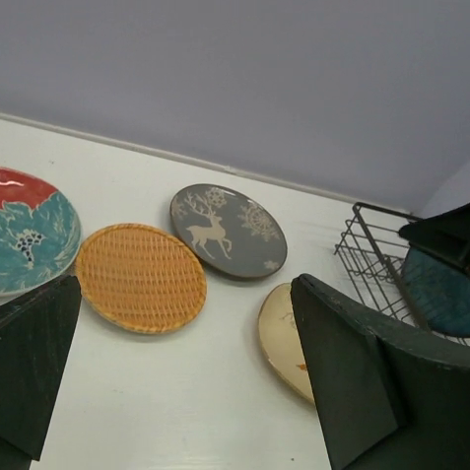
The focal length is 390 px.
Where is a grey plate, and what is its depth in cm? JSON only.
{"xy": [225, 228], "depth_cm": 65.5}
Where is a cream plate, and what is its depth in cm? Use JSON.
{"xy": [280, 342], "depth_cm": 52.5}
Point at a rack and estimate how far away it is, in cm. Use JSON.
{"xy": [382, 292], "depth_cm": 69.2}
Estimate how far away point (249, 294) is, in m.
0.581
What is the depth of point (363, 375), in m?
0.088
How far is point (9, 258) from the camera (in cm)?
45.8
